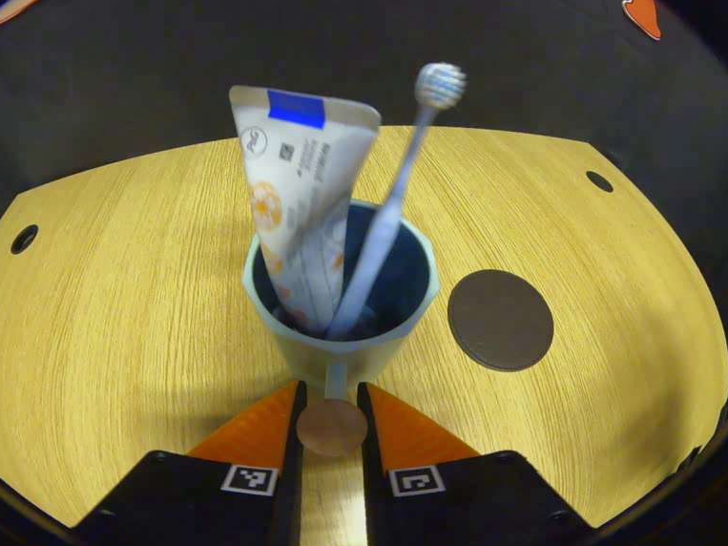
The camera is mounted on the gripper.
camera depth of the spot at pixel (99, 367):
18.2 centimetres.
estimated 3D distance, the spot at pixel (99, 367) to the spot at pixel (558, 117):
72.6 centimetres.
farther object (the spot at pixel (109, 326) | the spot at pixel (524, 139)):
The spot at pixel (524, 139).
est. distance the spot at pixel (240, 180) to the spot at pixel (141, 304):
20.1 centimetres.
estimated depth of the spot at pixel (141, 304):
22.7 centimetres.
larger camera distance the spot at pixel (558, 117) or the spot at pixel (91, 158):
The spot at pixel (558, 117).
